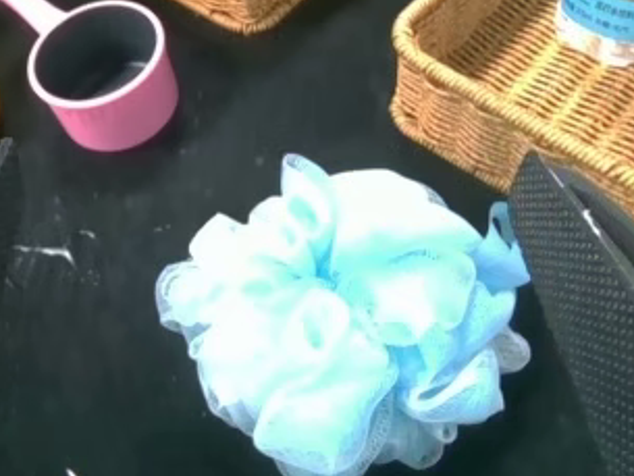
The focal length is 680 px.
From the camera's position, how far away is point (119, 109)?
1.282 feet

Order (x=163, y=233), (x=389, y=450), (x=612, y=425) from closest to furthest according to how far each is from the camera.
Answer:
(x=612, y=425) < (x=389, y=450) < (x=163, y=233)

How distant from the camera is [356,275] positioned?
10.81 inches

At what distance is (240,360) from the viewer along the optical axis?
0.892 ft

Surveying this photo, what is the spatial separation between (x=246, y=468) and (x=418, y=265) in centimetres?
13.6

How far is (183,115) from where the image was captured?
436 millimetres

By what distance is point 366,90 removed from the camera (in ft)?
1.424

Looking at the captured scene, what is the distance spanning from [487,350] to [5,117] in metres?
0.354

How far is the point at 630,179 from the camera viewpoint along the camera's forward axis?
31.5cm

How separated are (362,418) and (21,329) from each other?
21.7 cm

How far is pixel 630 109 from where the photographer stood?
1.340ft

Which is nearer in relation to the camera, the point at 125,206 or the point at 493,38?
the point at 125,206

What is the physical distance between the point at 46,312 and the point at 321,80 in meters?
0.225

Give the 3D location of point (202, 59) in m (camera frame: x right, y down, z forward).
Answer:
(-0.080, -0.124, 0.458)

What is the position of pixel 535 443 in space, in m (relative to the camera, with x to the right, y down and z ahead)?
(0.097, 0.093, 0.329)

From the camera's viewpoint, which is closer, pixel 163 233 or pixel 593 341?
pixel 593 341

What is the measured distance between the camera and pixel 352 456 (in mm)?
259

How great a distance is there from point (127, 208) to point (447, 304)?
0.216m

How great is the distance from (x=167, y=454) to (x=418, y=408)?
0.138 m

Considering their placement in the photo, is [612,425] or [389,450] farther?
[389,450]

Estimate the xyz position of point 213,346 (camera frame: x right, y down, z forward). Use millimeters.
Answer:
(-44, 45, 280)

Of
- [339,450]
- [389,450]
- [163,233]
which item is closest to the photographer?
[339,450]

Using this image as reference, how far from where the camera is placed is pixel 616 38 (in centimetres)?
40.0
